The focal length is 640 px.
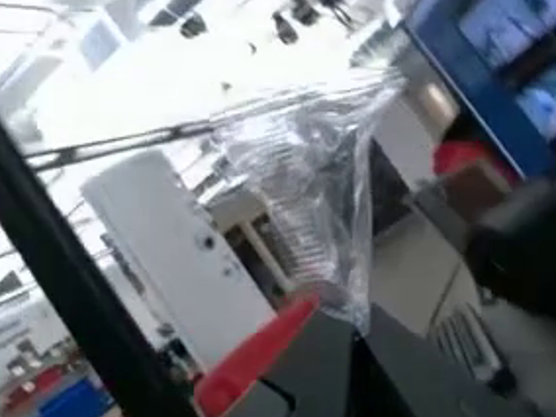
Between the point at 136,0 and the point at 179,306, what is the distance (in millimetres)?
1918

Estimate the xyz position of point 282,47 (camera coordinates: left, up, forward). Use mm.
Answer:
(-40, 1224, 4853)

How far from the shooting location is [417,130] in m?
4.929

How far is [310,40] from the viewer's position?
487.7 centimetres

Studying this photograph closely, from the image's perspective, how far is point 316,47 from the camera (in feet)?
16.147

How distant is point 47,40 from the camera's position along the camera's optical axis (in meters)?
3.731

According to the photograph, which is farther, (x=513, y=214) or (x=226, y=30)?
(x=226, y=30)

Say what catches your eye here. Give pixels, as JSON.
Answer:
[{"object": "crumpled clear plastic wrapper", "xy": [318, 198]}]

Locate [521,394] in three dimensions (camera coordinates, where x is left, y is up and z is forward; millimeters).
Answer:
(-339, -259, 869)

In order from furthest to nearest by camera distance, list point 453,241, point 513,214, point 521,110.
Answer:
point 453,241 > point 521,110 > point 513,214

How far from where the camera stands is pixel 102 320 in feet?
1.461

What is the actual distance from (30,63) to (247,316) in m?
2.096

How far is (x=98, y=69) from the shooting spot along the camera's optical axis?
3.809 meters

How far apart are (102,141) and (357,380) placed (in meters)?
3.993

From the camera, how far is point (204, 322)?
4196mm

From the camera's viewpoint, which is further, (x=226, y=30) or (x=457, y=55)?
(x=226, y=30)

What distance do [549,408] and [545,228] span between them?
1.703ft

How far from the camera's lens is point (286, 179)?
10.6cm
